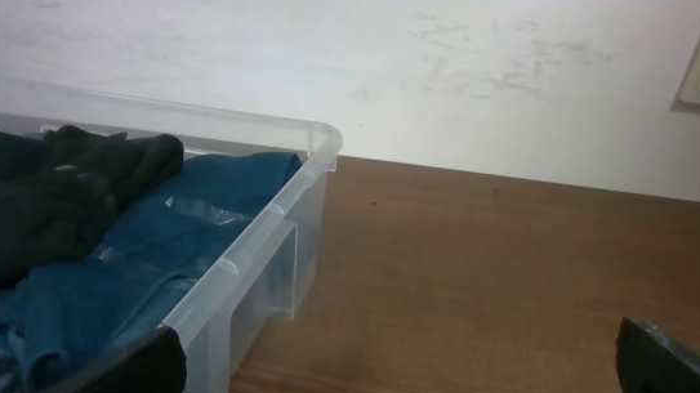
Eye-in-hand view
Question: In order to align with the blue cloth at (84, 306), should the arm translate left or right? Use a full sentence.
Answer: In this image, the blue cloth at (84, 306) sits on the gripper's left.

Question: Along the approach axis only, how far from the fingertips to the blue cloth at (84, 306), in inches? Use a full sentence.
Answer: The remaining forward travel before the fingers are even with the blue cloth at (84, 306) is 3.5 inches.

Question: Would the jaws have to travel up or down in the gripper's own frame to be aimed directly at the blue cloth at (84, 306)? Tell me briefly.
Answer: It's down.

